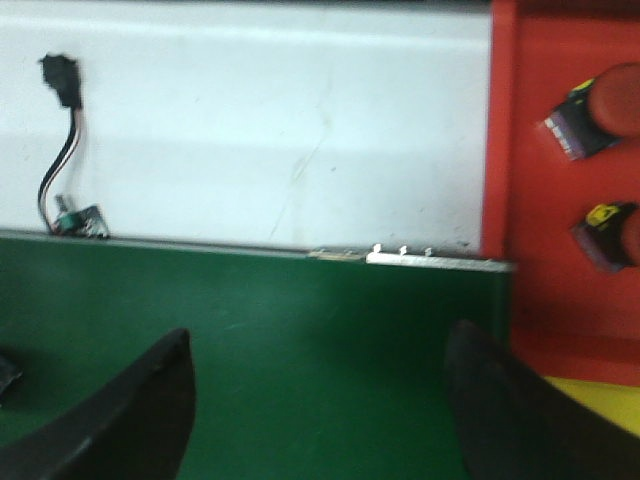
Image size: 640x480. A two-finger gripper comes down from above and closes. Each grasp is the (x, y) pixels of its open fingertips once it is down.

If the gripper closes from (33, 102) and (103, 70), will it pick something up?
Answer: Yes

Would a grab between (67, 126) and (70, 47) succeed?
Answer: No

